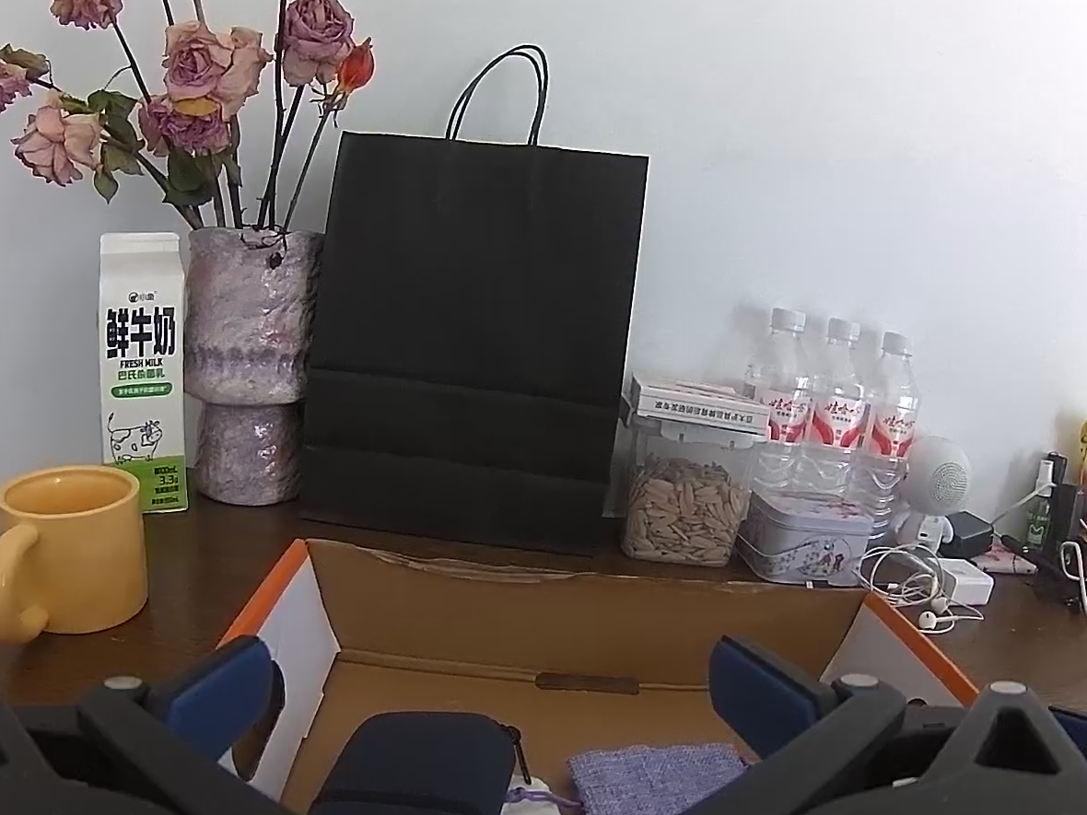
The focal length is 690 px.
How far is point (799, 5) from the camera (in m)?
0.529
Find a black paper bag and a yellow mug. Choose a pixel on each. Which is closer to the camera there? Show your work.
Black paper bag: pixel (477, 270), depth ≈ 52.5 cm
Yellow mug: pixel (68, 561), depth ≈ 33.2 cm
Comparison: 33.2 < 52.5
Closer: yellow mug
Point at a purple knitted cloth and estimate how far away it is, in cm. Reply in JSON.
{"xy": [631, 789], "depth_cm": 27.3}
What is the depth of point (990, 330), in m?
0.604
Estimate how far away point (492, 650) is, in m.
0.370
